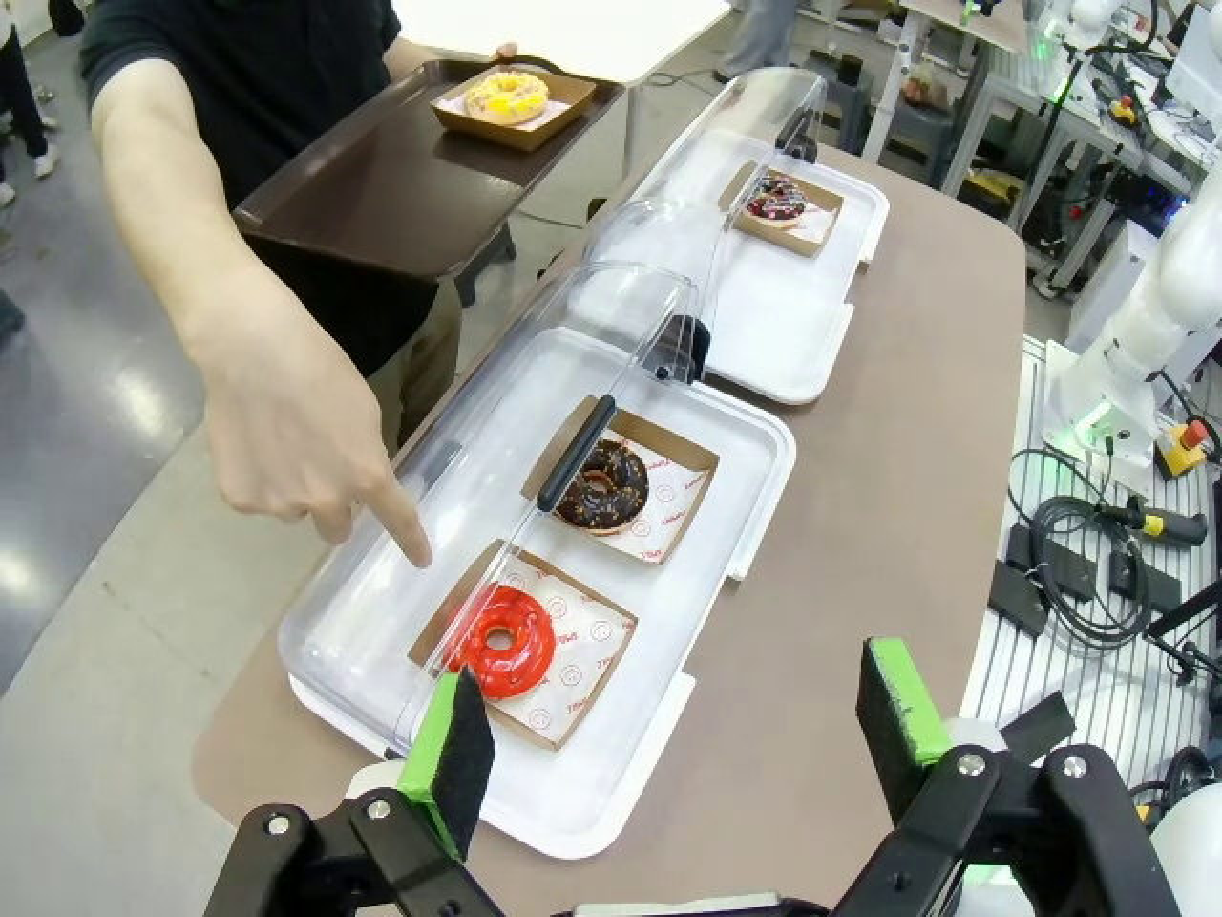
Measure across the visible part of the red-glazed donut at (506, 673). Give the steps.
Real span ≈ 7.2 cm
Edges: (471, 627), (547, 666)
Span in pixels = √((547 - 471)² + (666 - 627)²) = 85 px
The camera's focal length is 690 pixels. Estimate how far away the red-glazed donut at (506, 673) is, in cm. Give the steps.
Depth = focal length · real span / span in pixels = 690 · 7.2 / 85 = 58.4 cm
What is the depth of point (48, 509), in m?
1.513
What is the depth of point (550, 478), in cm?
61.4
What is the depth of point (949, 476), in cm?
76.4
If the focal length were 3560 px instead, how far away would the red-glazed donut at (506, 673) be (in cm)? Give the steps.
Depth = focal length · real span / span in pixels = 3560 · 7.2 / 85 = 301.6 cm
